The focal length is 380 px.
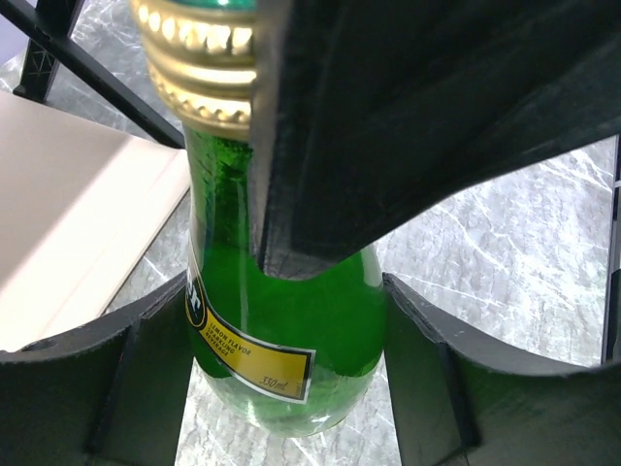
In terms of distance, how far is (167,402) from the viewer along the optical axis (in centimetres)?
10.5

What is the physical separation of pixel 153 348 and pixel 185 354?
26 millimetres

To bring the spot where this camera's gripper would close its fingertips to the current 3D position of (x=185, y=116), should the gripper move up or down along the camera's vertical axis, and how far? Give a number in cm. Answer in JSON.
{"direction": "up", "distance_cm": 3.3}

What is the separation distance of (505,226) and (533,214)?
1.31 inches

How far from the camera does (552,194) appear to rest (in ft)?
1.187

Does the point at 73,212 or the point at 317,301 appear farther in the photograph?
the point at 73,212

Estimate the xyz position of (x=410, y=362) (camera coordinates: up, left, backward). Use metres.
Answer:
(-0.034, -0.027, -0.102)

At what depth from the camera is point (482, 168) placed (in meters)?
0.048

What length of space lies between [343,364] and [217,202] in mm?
58

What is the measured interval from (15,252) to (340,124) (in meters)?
0.367

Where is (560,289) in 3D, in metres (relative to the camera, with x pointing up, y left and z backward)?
(-0.045, -0.209, -0.313)

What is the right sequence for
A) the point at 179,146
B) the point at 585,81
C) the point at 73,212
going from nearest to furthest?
the point at 585,81 < the point at 73,212 < the point at 179,146

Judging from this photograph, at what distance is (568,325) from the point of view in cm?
29.8

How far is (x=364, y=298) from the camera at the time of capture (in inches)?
3.94

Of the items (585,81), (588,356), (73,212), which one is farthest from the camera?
(73,212)

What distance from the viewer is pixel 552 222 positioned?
0.346 m

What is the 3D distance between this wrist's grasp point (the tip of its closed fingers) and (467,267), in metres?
0.225

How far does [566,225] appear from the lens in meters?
0.344

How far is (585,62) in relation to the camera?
0.129 ft

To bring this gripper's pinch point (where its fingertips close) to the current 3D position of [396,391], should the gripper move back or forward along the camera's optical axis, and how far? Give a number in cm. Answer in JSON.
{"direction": "back", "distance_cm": 3.1}

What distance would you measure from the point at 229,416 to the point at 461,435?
236 millimetres

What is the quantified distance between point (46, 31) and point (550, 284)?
466 millimetres

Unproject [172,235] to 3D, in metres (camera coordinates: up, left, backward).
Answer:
(0.000, 0.124, -0.345)

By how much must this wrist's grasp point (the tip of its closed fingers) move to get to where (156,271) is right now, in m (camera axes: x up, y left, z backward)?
(-0.013, 0.126, -0.177)

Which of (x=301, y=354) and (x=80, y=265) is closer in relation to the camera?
(x=301, y=354)

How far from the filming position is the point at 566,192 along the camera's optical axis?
1.191 ft

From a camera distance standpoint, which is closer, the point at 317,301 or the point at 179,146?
the point at 317,301
